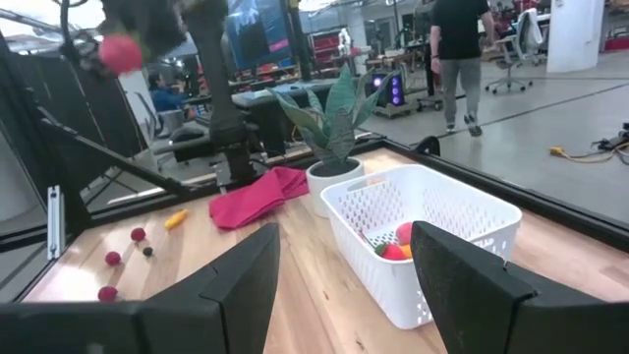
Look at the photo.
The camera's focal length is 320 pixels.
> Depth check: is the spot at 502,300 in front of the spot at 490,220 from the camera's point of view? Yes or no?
yes
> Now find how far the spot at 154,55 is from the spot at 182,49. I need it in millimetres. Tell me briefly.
Best guess: 33 mm.
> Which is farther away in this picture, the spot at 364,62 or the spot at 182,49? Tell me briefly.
Probably the spot at 364,62.
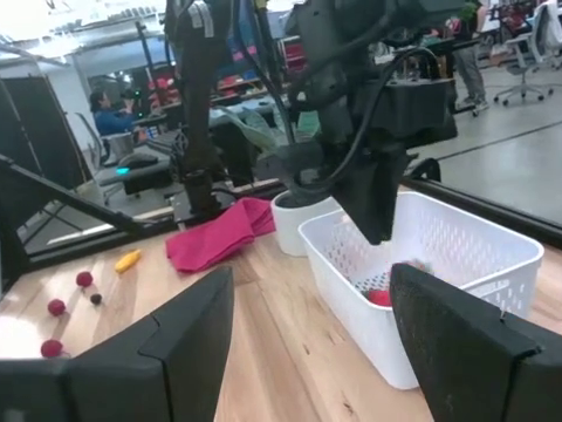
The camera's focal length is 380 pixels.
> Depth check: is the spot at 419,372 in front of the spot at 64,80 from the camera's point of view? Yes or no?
yes
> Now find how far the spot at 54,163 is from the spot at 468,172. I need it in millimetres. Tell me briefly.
Best guess: 4645 mm.
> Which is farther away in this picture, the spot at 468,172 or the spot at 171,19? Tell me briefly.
Probably the spot at 468,172.
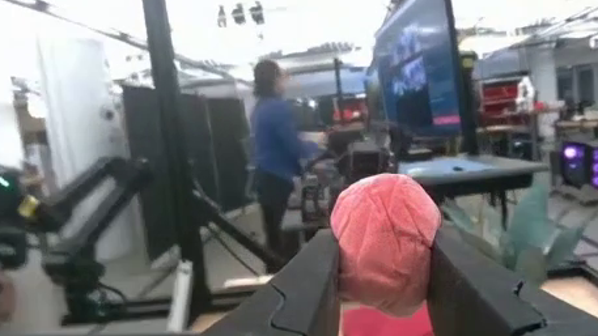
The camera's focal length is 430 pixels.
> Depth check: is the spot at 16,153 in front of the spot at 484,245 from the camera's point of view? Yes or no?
no
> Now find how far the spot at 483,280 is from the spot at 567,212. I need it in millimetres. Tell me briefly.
Best guess: 4759 mm.
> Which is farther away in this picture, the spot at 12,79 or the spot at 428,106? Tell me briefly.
Probably the spot at 12,79.
